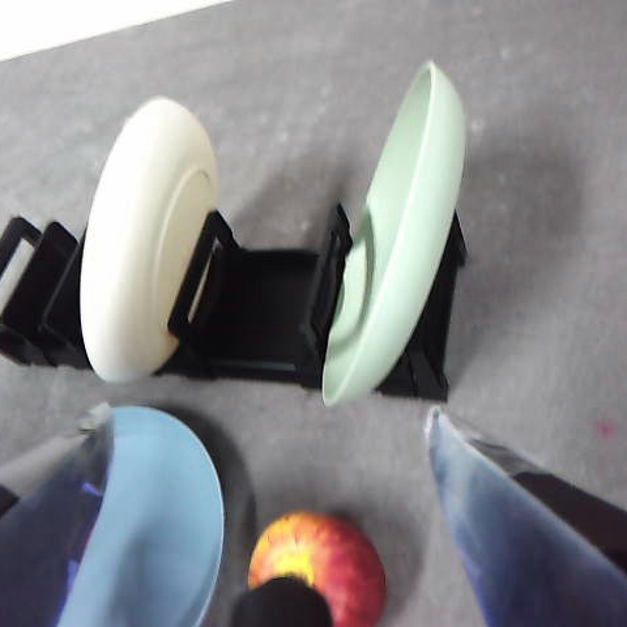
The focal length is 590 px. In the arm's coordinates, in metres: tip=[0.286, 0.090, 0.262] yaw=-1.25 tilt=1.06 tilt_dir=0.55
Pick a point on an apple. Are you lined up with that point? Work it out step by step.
Apple: pixel (319, 549)
Spot straight below the gripper: (436, 620)
Offset right in the image ≈ -0.046 m
Offset up in the image ≈ 0.025 m
Image right, in the arm's axes = (cos(yaw), sin(yaw)) = (cos(-1.25), sin(-1.25)) = (0.315, -0.949)
Image up, in the arm's axes = (-sin(yaw), cos(yaw)) = (0.949, 0.315)
Move = offset right × image right + offset up × image up = -0.046 × (0.315, -0.949) + 0.025 × (0.949, 0.315) = (0.009, 0.052) m
Goal = tip + move = (0.286, 0.090) + (0.009, 0.052) = (0.295, 0.142) m
Distance to move = √(0.009² + 0.052²) = 0.053 m
Lined up (within 0.02 m)? 0.053 ≥ 0.02, so no
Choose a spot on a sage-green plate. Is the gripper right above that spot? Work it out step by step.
Sage-green plate: pixel (391, 267)
Spot straight below the gripper: (436, 620)
Offset right in the image ≈ 0.024 m (as if seen from straight overhead; perspective puts the point's pixel left of the landing spot)
Offset up in the image ≈ 0.106 m
Image right, in the arm's axes = (cos(yaw), sin(yaw)) = (cos(-1.25), sin(-1.25)) = (0.315, -0.949)
Image up, in the arm's axes = (-sin(yaw), cos(yaw)) = (0.949, 0.315)
Move = offset right × image right + offset up × image up = 0.024 × (0.315, -0.949) + 0.106 × (0.949, 0.315) = (0.108, 0.011) m
Goal = tip + move = (0.286, 0.090) + (0.108, 0.011) = (0.394, 0.101) m
Distance to move = √(0.108² + 0.011²) = 0.109 m
Lined up (within 0.02 m)? 0.109 ≥ 0.02, so no
